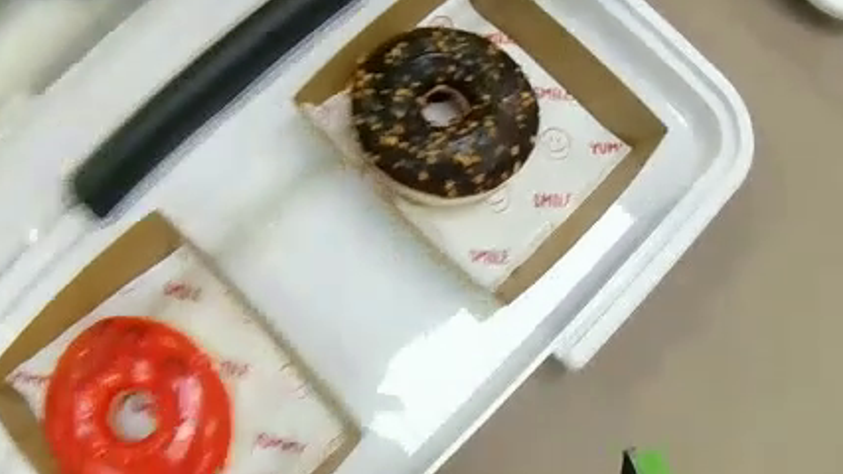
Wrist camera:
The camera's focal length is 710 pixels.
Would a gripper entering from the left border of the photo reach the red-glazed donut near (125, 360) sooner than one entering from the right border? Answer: Yes.
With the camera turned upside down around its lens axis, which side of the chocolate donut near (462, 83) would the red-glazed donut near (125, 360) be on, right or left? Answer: Right.
